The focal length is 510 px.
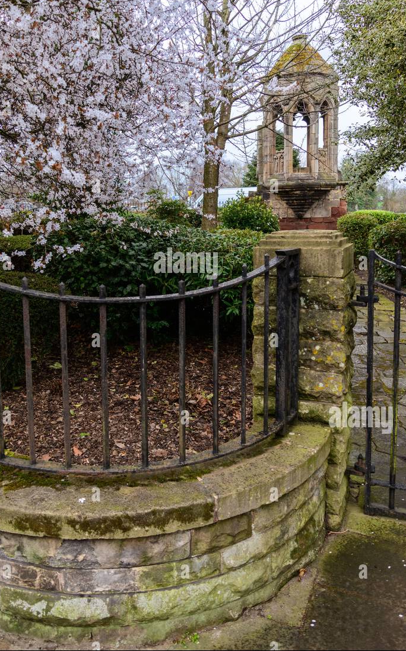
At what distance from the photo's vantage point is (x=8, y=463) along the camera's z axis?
242 cm

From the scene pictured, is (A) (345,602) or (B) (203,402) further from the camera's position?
(B) (203,402)

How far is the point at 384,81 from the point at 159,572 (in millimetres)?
9352

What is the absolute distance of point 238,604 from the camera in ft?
7.94

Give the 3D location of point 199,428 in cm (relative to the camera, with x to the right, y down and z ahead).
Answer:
(-3, 69, 347)

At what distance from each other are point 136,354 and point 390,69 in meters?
7.46

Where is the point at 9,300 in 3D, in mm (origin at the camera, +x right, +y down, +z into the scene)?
(-1548, -201, 3980)

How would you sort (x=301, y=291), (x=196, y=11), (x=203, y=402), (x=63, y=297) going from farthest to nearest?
1. (x=196, y=11)
2. (x=203, y=402)
3. (x=301, y=291)
4. (x=63, y=297)

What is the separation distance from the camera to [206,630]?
2332 mm

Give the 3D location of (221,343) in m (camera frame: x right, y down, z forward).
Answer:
(0.18, 0.18, 5.14)

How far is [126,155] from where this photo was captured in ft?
14.3

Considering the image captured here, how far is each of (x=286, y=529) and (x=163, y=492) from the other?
2.40ft

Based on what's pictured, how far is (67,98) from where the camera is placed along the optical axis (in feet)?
11.4

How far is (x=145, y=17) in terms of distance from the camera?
382 cm

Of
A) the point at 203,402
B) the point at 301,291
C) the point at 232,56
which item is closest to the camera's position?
the point at 301,291

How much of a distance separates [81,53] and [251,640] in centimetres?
352

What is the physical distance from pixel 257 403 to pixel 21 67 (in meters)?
2.72

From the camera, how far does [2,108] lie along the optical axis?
348cm

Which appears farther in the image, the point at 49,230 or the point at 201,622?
the point at 49,230

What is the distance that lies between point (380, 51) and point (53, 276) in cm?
718

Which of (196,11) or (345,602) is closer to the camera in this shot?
(345,602)

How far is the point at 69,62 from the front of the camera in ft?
11.3

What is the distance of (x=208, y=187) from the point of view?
8.85 metres
